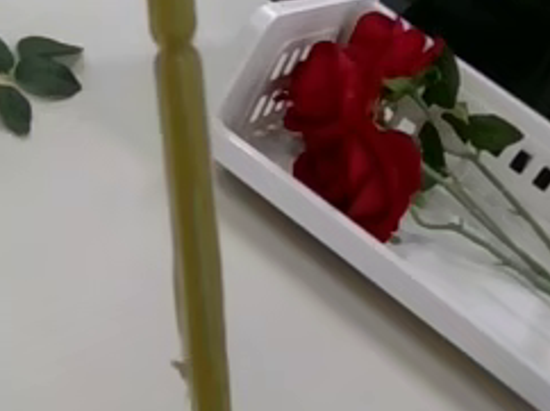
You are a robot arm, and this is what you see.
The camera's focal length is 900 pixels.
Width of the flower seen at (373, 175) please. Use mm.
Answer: 67 mm
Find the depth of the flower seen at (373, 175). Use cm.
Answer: 61.1 cm
